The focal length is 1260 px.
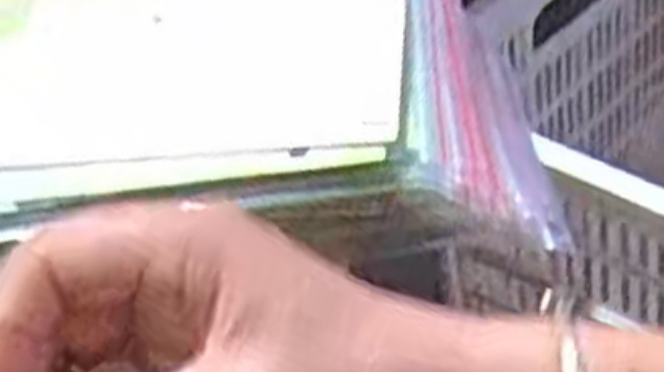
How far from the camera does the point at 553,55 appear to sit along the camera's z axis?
941 millimetres

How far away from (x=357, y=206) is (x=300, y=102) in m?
0.06

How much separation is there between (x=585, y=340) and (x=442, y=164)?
0.17 meters

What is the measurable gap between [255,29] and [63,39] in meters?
0.09

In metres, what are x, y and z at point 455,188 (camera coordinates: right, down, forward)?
(0.050, 0.001, 0.509)

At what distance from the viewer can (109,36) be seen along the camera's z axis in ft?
1.96

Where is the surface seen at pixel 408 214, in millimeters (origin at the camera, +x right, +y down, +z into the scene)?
(31, 11, 510)

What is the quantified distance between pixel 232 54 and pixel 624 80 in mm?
515

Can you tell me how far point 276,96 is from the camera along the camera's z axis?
54.9cm

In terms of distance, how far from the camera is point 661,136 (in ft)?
3.44

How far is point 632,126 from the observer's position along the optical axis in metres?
1.03

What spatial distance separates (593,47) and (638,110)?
8.5 centimetres

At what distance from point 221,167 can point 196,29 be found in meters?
0.10

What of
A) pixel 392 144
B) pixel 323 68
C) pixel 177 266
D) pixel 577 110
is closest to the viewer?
pixel 177 266

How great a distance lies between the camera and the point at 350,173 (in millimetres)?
502

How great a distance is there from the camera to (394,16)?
0.56 meters

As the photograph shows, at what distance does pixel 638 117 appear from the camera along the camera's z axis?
1.02 meters

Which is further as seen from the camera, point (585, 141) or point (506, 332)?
point (585, 141)

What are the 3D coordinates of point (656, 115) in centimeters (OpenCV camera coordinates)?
(27.0, -5.9, 103.5)

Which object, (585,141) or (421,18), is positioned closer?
(421,18)

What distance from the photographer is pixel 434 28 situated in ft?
1.87

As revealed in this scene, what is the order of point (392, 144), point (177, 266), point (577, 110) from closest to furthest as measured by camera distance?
point (177, 266), point (392, 144), point (577, 110)

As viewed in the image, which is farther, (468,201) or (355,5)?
(355,5)
